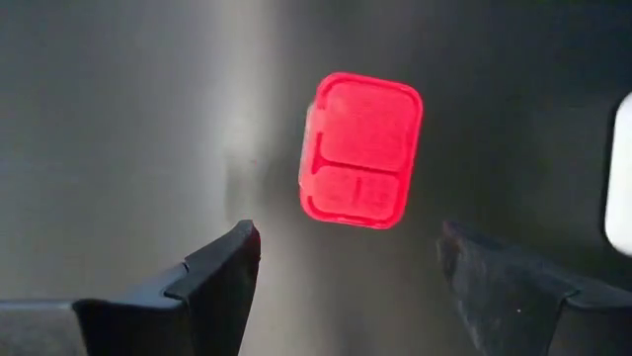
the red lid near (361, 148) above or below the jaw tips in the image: above
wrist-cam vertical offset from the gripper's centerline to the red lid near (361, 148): up: 2.3 centimetres
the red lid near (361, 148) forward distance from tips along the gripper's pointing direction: 3.3 centimetres
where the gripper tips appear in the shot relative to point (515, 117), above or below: below
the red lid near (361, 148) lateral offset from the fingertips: right: 0.8 centimetres
